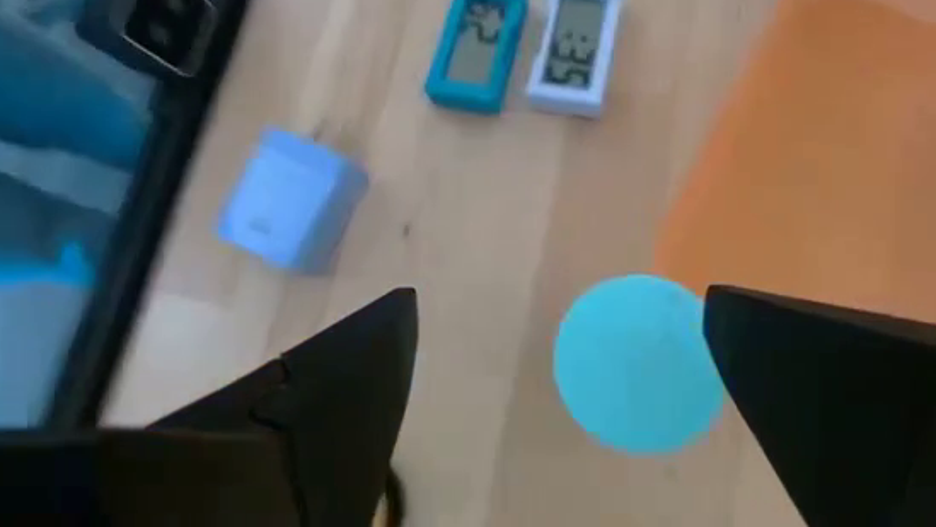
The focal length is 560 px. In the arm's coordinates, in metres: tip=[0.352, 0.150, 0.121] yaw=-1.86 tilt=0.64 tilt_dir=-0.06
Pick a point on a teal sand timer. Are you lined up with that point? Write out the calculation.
Teal sand timer: pixel (636, 360)
Spot straight below the gripper: (577, 326)
Error right in the image ≈ 0.015 m
Error up in the image ≈ -0.009 m
Image right, in the arm's axes = (cos(yaw), sin(yaw)) = (cos(-1.86), sin(-1.86)) = (-0.285, -0.958)
Image up, in the arm's axes = (-sin(yaw), cos(yaw)) = (0.958, -0.285)
Move = error right · image right + error up · image up = 0.015 · (-0.285, -0.958) + (-0.009) · (0.958, -0.285) = (-0.013, -0.012) m
Goal = tip + move = (0.352, 0.150) + (-0.013, -0.012) = (0.339, 0.138) m
Length of the move = √((-0.013)² + (-0.012)²) = 0.018 m
Lined up (within 0.02 m)? 0.018 < 0.02, so yes
